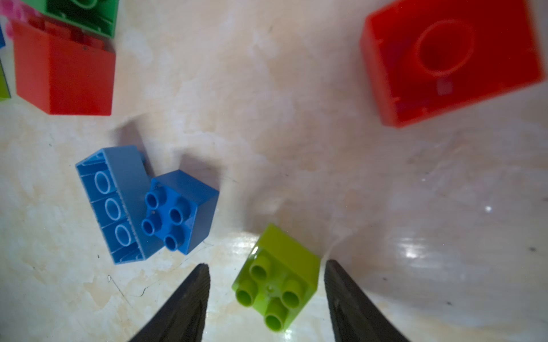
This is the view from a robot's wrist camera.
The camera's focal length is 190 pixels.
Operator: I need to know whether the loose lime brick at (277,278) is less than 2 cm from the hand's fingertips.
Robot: yes
